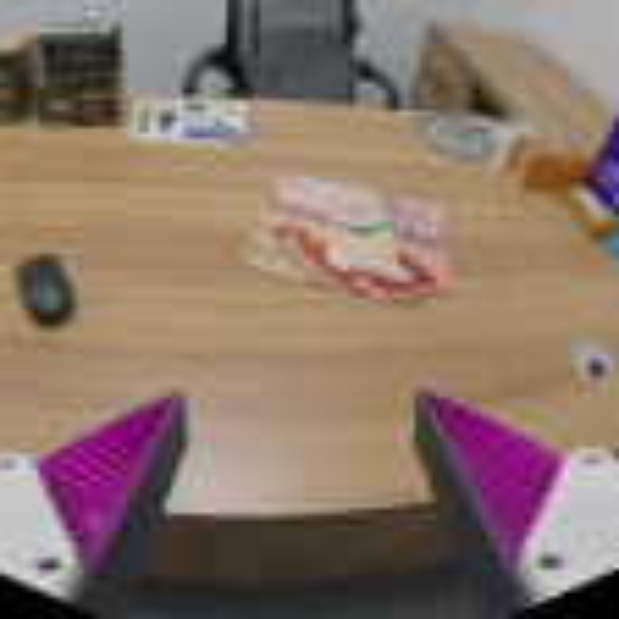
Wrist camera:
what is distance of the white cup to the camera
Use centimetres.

not in this picture

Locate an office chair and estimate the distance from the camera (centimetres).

(284, 24), 125.1 centimetres

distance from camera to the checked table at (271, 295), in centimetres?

not in the image

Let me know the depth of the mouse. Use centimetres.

about 47.0 centimetres

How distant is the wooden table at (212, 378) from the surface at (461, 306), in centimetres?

about 31.4 centimetres

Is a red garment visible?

no

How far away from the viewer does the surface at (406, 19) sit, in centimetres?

about 171.8 centimetres

